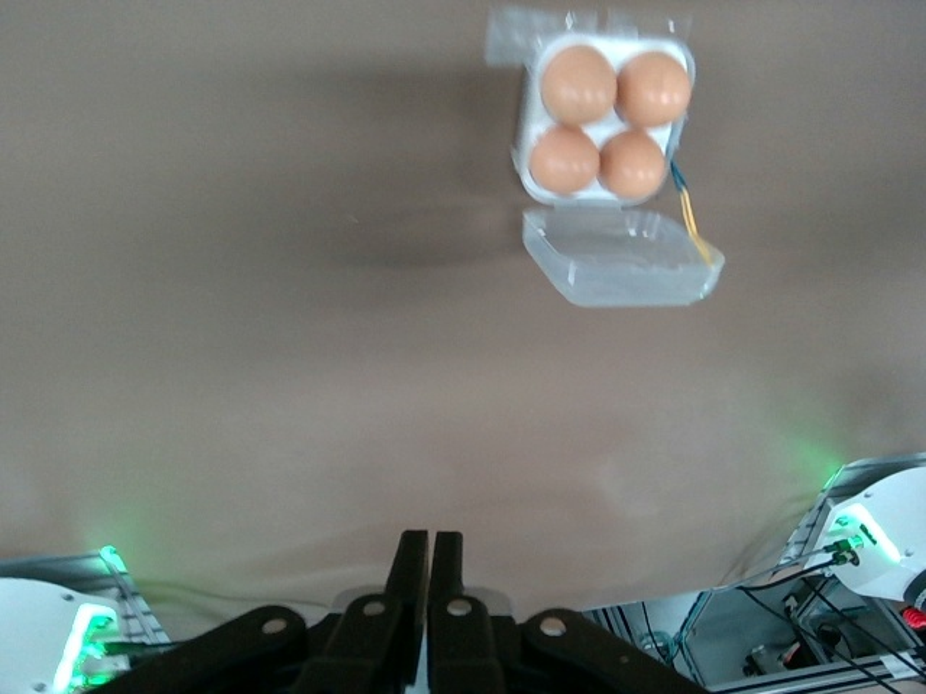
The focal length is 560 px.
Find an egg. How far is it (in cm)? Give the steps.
Position in the image: (576, 83)
Opposite edges: (541, 85), (617, 85)
Size in pixels = 617 - 541 = 76 px
True size ≈ 4.4 cm
Distance from the camera = focal length · true size / size in pixels = 560 · 4.4 / 76 = 32.4 cm
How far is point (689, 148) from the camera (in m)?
0.40
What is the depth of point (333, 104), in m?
0.34
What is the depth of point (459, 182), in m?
0.39
